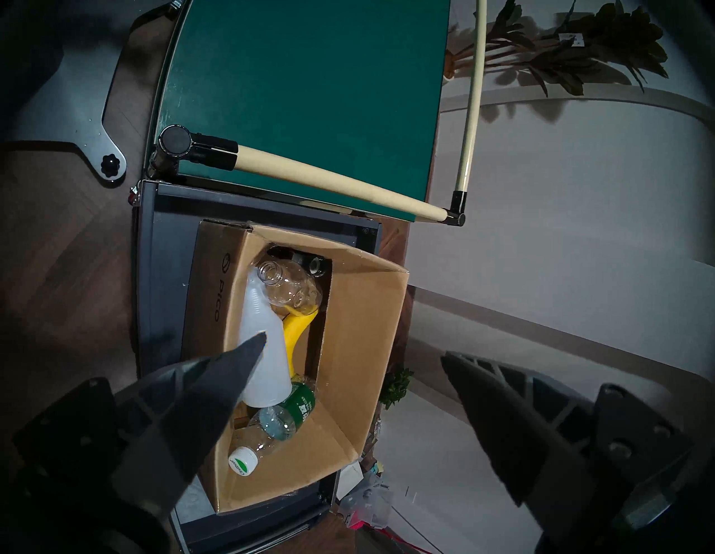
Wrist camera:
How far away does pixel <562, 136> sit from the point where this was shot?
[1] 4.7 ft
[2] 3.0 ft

[1] 4.7 ft

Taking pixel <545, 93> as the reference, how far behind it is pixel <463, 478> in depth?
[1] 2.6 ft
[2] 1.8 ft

[2] 1.8 ft

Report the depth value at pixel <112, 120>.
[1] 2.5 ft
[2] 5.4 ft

[1] 2.5 ft

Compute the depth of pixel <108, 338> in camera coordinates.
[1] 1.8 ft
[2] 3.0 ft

[2] 3.0 ft

